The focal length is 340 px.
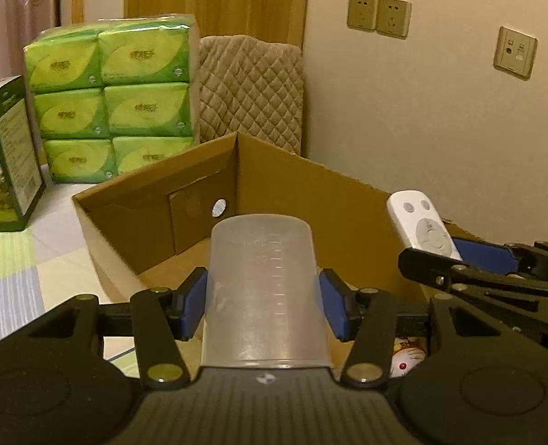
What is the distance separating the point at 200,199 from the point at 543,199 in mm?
674

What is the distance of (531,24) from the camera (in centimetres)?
42.7

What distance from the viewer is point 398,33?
65.1 centimetres

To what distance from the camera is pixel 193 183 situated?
0.37 m

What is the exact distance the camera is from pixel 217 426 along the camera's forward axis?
0.161 feet

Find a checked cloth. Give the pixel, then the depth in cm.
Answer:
[0, 268], 33.6 cm

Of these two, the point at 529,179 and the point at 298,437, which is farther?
the point at 529,179

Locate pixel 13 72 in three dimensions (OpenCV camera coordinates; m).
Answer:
(-1.011, -0.555, 0.933)

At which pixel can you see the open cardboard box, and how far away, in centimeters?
(319, 186), 35.2 centimeters

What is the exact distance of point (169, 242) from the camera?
385 millimetres

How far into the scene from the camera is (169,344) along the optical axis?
73mm

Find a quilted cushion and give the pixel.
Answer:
(251, 85)

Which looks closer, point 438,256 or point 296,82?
point 438,256

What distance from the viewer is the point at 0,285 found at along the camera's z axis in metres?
0.32

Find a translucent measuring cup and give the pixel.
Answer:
(265, 291)

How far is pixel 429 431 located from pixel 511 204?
2.477 feet

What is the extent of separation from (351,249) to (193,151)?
200mm

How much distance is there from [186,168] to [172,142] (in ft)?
0.49

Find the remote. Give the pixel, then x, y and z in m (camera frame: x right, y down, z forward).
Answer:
(421, 225), at (0.094, 0.003, 0.202)

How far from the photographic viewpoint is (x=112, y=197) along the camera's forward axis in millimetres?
295

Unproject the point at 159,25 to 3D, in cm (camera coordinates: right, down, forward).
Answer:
(-15.3, -25.9, 37.8)

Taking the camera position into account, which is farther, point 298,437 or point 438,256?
point 438,256
